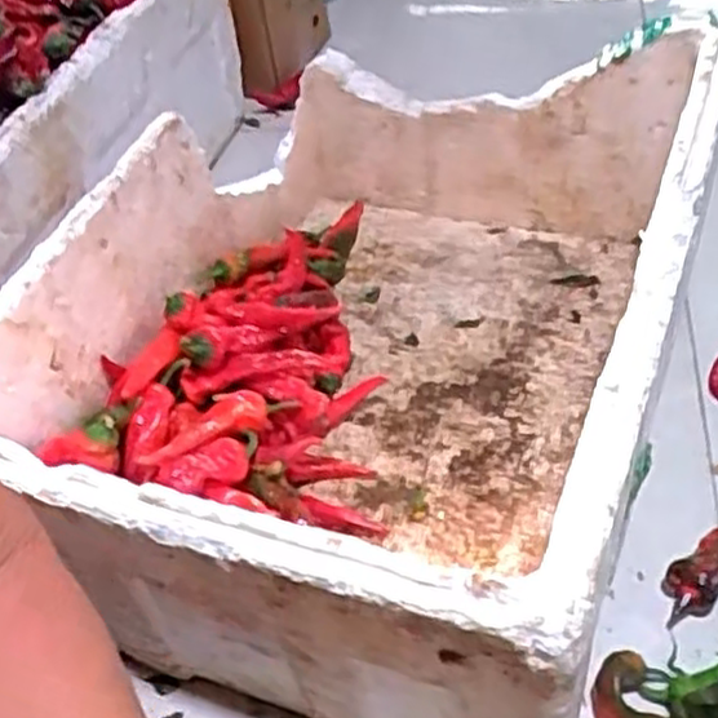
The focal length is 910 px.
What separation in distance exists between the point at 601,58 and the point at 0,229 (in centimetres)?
58.6

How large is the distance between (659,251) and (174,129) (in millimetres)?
426

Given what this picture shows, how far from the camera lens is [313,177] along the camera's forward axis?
1043 millimetres

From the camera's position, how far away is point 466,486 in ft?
2.481

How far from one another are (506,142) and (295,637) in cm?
57.8

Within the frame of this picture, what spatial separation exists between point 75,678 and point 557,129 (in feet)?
2.487

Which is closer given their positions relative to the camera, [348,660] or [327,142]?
[348,660]

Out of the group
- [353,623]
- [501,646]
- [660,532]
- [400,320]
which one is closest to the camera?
[501,646]

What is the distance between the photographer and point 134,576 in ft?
1.825

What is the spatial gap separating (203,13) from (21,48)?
0.233 metres

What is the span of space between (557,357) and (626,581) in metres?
0.219

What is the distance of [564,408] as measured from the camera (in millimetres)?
806

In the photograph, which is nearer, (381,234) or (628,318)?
(628,318)

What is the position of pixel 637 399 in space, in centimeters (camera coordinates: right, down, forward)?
(15.7, 2.3, 51.9)

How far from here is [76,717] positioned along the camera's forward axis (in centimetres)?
30.1

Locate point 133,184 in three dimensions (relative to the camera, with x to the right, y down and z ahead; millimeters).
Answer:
(-188, -146, 759)

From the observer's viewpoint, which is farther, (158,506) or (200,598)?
(200,598)

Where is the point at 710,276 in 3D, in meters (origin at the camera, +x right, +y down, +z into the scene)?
(0.345, -0.080, 0.904)

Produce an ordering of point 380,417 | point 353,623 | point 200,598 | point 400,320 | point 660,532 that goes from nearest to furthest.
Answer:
1. point 353,623
2. point 200,598
3. point 660,532
4. point 380,417
5. point 400,320

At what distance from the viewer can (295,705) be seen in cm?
62.6

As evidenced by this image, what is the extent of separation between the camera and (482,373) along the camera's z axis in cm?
84.1

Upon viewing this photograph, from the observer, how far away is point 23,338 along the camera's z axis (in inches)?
26.10

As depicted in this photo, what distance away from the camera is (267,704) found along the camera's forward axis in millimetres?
653
